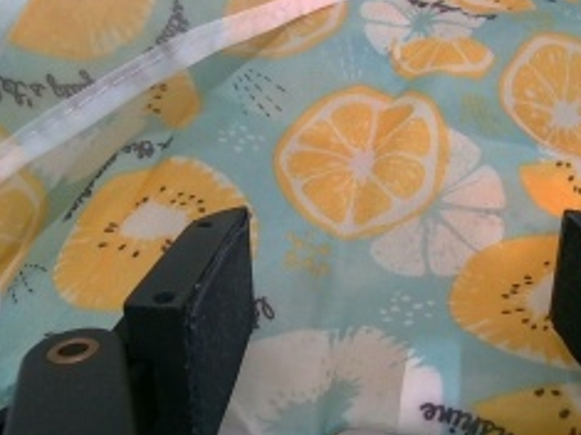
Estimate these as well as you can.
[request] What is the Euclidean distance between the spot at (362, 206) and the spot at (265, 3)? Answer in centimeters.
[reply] 7.3 cm
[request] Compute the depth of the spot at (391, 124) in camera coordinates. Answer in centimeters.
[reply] 15.1 cm
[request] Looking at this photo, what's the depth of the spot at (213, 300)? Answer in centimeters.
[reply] 7.8 cm
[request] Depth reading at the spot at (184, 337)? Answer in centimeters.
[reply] 7.0 cm
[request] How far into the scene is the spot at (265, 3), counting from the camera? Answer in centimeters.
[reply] 16.7 cm
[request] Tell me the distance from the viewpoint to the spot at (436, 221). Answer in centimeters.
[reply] 13.2 cm
